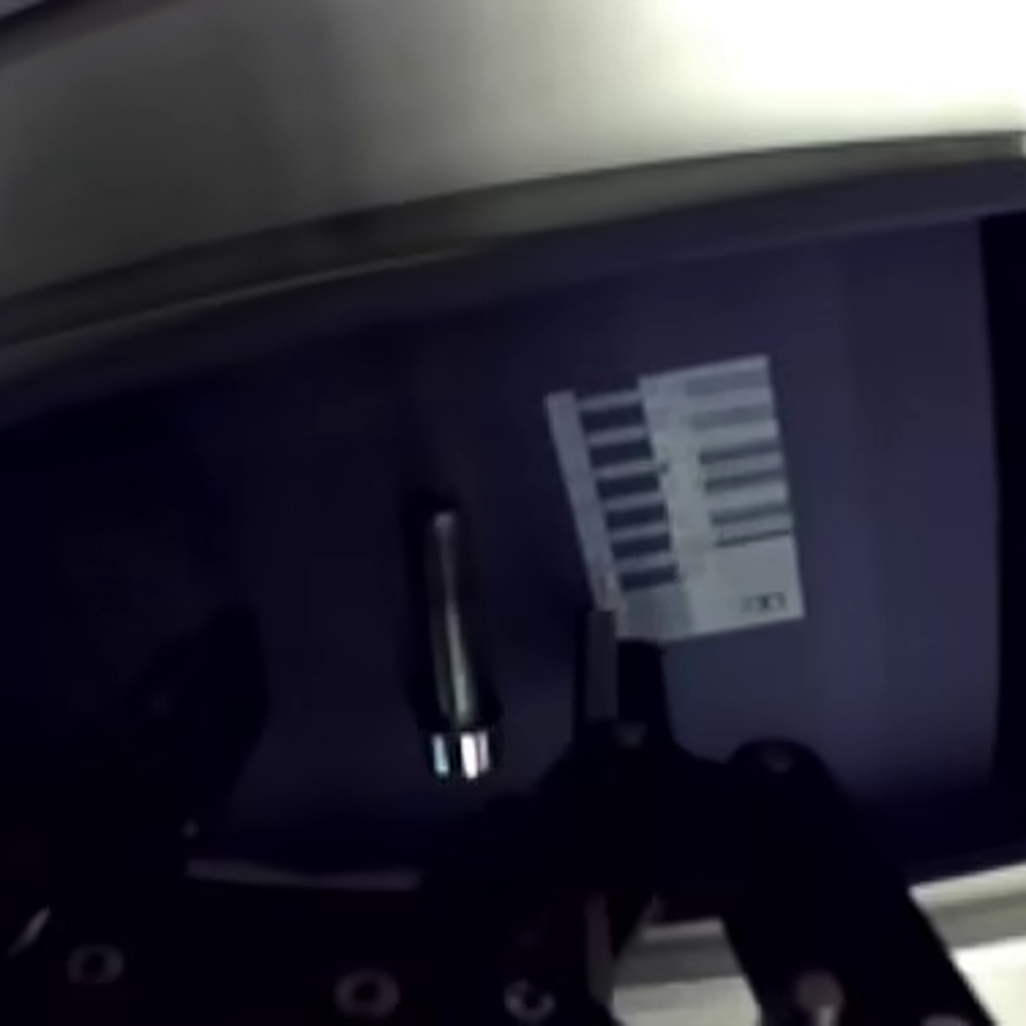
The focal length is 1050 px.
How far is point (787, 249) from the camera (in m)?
0.152
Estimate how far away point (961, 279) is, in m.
0.153
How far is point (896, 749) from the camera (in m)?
0.199
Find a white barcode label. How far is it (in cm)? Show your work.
Location: (667, 443)
Edge pixels: (576, 521), (786, 486)
Apparent size = √((786 - 576)² + (521 - 486)²) = 213 px
Real size ≈ 3.5 cm
Distance = focal length · real size / apparent size = 1050 · 3.5 / 213 = 17.3 cm
